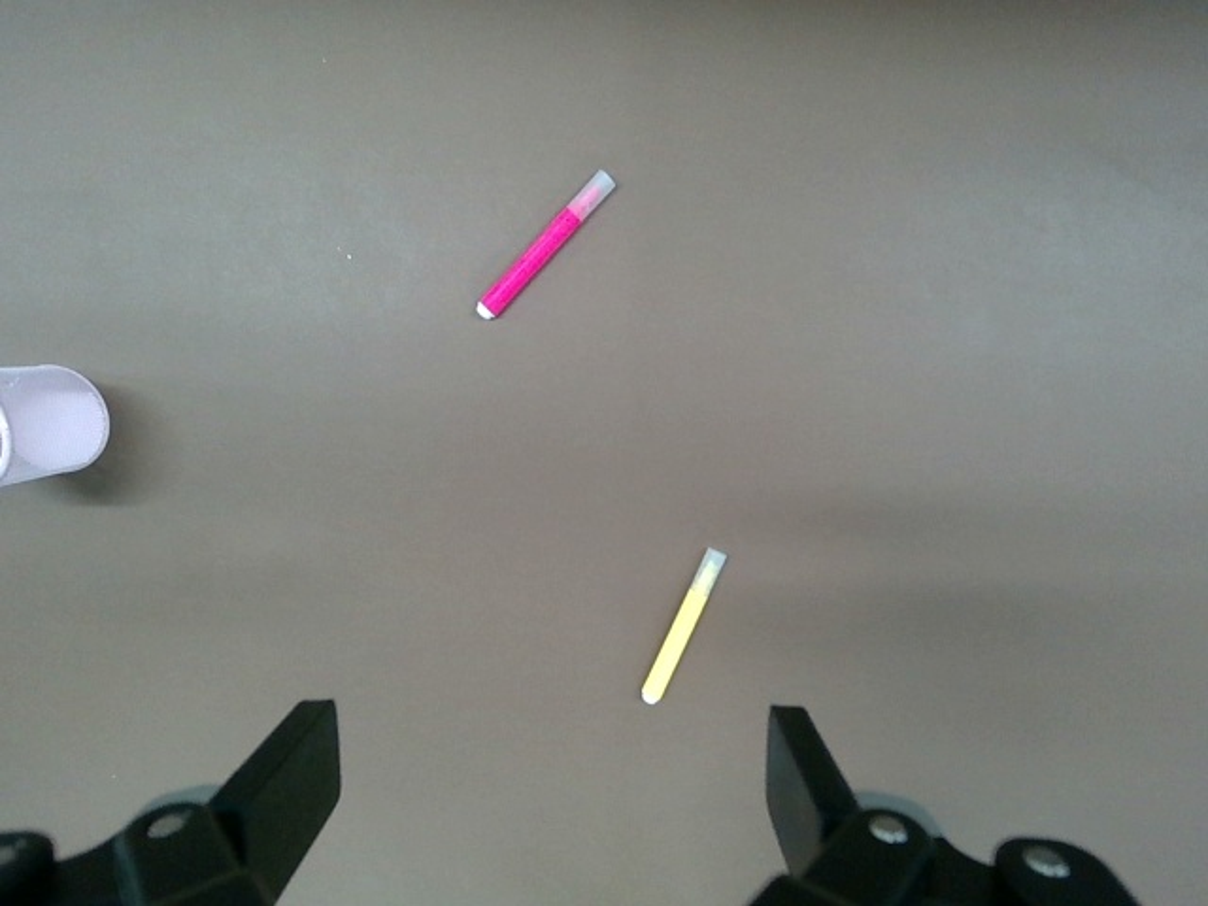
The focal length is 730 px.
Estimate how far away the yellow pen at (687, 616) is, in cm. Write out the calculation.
Actual span ≈ 13.4 cm
Opposite edges: (646, 703), (719, 550)
Apparent span = √((719 - 646)² + (703 - 550)²) = 170 px
Distance from the camera = focal length × actual span / apparent span = 730 × 13.4 / 170 = 57.5 cm
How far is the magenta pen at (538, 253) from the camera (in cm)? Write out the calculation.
Actual span ≈ 13.6 cm
Opposite edges: (481, 316), (610, 176)
Apparent span = √((610 - 481)² + (316 - 176)²) = 190 px
Distance from the camera = focal length × actual span / apparent span = 730 × 13.6 / 190 = 52.3 cm
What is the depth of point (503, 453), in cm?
55.5
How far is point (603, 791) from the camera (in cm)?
59.4
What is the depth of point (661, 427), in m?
0.551
